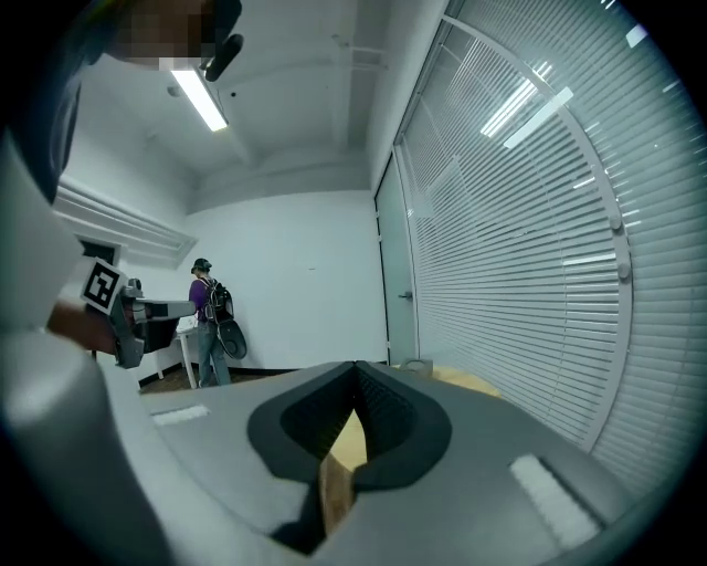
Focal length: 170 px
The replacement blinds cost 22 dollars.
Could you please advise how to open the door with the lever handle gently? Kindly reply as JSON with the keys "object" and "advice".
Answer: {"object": "door", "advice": "Grip the lever handle, turn it gently, and move the door slowly without forcing it."}
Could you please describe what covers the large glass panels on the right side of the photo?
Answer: They are covered by white horizontal slatted blinds.
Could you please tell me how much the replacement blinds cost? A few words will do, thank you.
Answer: 22 dollars
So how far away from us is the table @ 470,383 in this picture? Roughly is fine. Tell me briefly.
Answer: Around 52 cm.
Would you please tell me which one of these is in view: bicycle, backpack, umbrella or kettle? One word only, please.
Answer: Backpack
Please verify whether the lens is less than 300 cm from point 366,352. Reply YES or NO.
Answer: YES
